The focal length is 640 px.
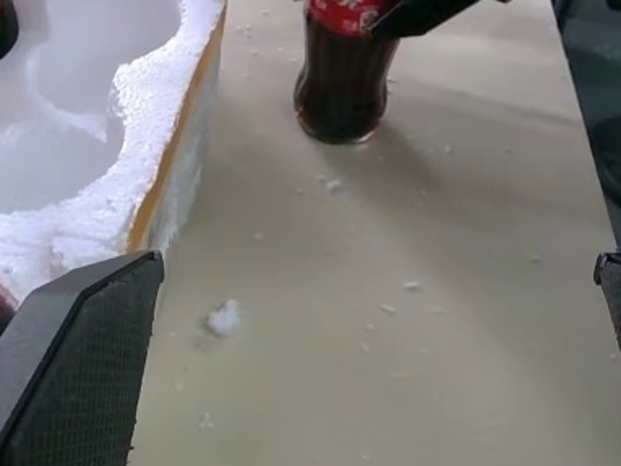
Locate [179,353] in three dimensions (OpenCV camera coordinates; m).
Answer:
(-0.055, 0.051, 0.271)

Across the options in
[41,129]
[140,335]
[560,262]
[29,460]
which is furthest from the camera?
[560,262]

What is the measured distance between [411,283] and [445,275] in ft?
0.06

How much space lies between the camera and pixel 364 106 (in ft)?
1.15

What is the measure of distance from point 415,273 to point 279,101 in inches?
5.51

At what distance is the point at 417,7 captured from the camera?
0.30 m

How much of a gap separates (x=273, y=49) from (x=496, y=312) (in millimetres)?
223

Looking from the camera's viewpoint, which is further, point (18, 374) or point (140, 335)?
point (140, 335)

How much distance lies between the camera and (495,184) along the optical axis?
1.210ft

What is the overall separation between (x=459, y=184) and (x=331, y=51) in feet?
0.35

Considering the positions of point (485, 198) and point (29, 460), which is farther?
point (485, 198)

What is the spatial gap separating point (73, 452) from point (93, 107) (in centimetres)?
20.8

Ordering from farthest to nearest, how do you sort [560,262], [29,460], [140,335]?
[560,262] → [140,335] → [29,460]

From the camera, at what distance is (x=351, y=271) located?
0.31m

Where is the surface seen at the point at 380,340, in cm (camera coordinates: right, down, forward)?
(3.2, 4.9, 29.0)

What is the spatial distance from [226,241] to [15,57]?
0.402ft

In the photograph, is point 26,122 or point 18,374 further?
point 26,122

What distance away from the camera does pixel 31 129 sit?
248mm

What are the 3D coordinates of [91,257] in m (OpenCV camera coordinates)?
(-0.063, 0.007, 0.184)

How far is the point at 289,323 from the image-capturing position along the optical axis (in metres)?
0.29

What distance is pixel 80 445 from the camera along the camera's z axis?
71mm

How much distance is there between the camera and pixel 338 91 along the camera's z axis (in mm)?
341

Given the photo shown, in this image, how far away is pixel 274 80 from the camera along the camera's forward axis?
1.302 feet
